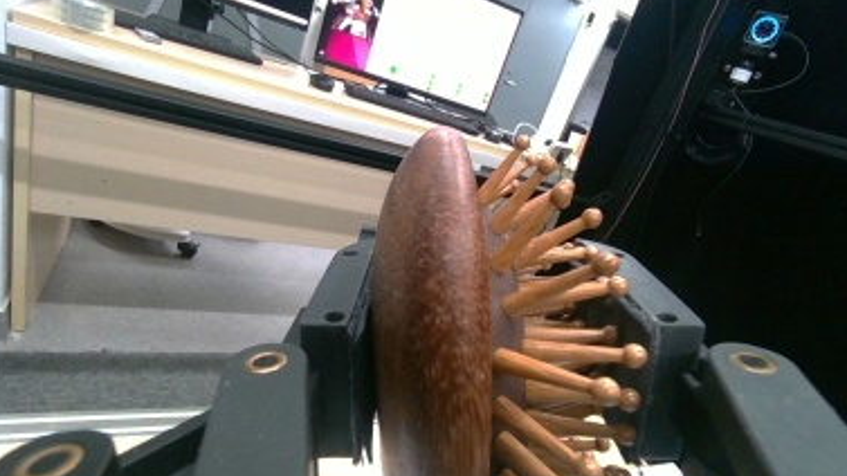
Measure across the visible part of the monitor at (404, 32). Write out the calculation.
True size ≈ 59.2 cm
Opposite edges: (327, 13), (503, 57)
Size in the image = √((503 − 327)² + (57 − 13)²) = 181 px
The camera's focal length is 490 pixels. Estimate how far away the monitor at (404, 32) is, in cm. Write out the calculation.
Distance = focal length × true size / size in the image = 490 × 59.2 / 181 = 160.3 cm
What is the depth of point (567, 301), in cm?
9.3
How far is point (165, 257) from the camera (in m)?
1.66
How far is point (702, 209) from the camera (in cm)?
131.2
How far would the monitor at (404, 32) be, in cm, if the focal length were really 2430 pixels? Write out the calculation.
Distance = focal length × true size / size in the image = 2430 × 59.2 / 181 = 794.8 cm
